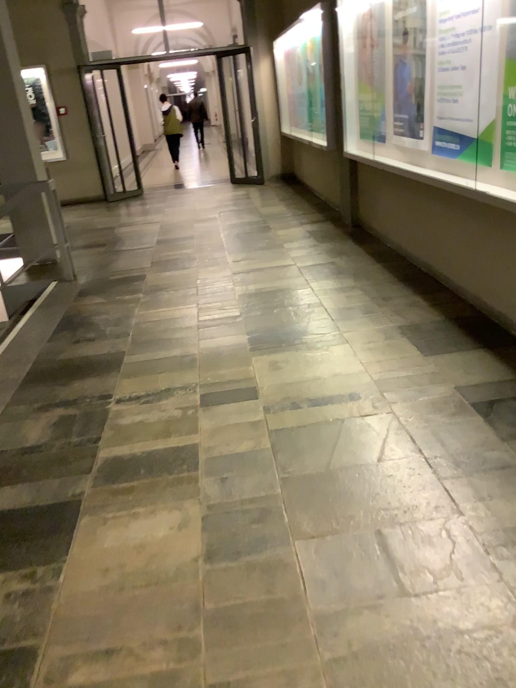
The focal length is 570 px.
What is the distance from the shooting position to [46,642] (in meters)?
1.62

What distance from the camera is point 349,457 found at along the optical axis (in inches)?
90.6

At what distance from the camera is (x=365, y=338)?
132 inches

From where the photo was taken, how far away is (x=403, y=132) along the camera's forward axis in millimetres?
4363

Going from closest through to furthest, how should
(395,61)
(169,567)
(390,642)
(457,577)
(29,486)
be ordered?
(390,642), (457,577), (169,567), (29,486), (395,61)

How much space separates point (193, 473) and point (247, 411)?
1.65 ft

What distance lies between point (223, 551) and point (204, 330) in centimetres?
201

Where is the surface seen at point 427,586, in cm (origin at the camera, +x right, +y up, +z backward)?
(50, -73, -167)

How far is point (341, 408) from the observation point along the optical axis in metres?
2.65

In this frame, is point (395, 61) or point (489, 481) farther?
point (395, 61)

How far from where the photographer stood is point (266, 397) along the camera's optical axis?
2.82 m

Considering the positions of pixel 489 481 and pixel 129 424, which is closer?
pixel 489 481

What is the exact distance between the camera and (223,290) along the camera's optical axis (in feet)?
14.7

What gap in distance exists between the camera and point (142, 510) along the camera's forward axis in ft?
6.95

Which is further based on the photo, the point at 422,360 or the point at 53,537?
the point at 422,360

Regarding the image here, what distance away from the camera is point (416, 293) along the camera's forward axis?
402 cm

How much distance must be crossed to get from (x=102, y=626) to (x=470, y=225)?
299cm

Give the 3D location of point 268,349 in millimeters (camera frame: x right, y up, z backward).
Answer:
(70, -76, -3352)

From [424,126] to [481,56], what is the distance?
0.93 metres

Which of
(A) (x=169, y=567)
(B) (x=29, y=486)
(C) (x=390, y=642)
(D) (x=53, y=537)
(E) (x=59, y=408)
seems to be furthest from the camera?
(E) (x=59, y=408)

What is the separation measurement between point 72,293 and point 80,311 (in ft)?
1.85

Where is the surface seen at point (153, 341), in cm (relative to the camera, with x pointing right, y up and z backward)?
(-67, -3, -365)

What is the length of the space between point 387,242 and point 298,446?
2.99m
